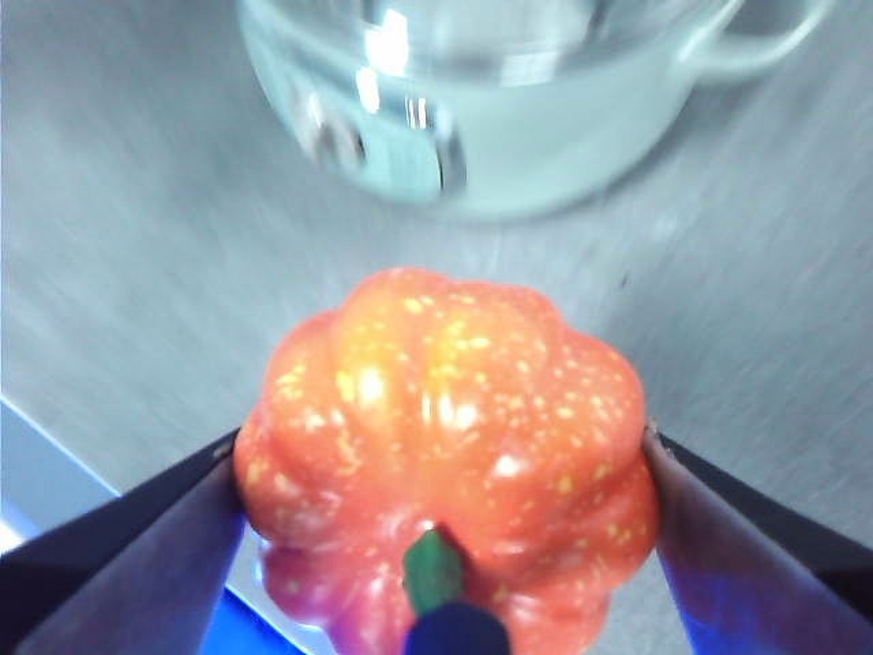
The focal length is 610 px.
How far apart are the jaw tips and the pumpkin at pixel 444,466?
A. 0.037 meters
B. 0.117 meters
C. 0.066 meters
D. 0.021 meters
A. 0.037 meters
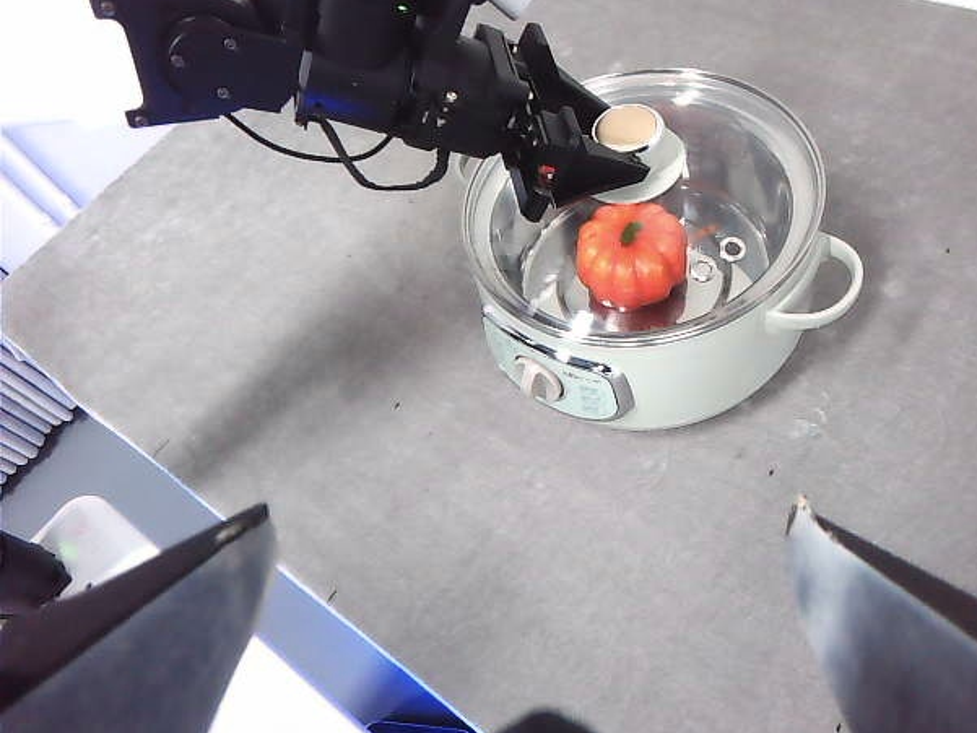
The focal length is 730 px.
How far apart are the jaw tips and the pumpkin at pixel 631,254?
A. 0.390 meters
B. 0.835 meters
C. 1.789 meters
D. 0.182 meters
A. 0.390 meters
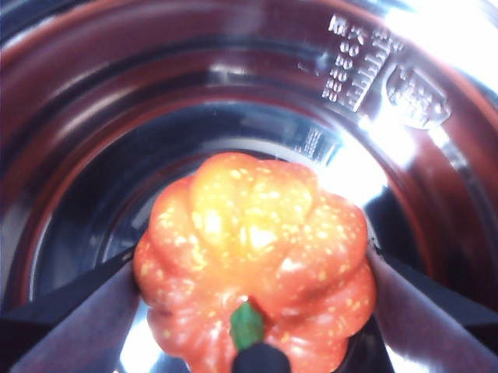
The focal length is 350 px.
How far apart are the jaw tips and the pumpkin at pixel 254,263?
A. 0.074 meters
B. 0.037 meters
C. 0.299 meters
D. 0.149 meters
B. 0.037 meters
